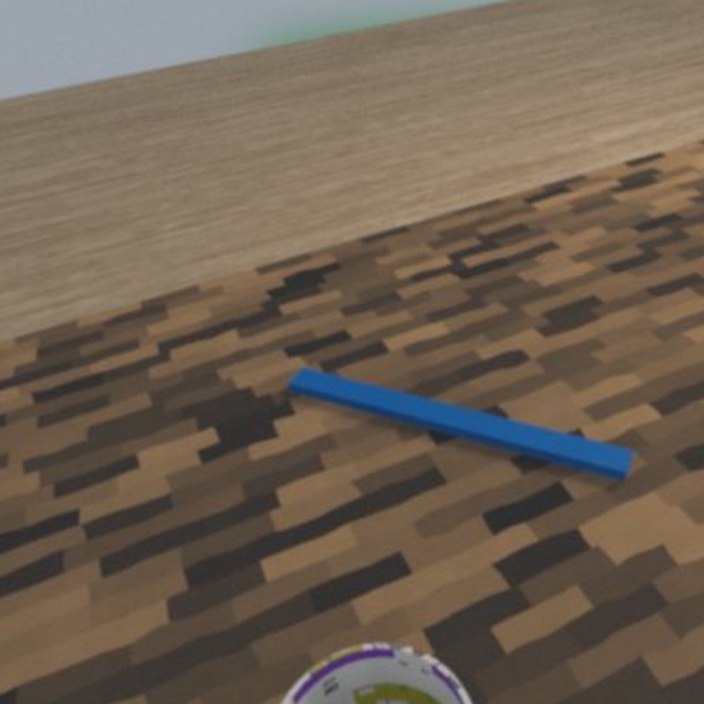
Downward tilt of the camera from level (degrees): 36
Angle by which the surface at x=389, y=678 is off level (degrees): 86
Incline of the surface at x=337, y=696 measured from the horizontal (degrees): 86
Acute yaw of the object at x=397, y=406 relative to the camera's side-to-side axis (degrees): 30
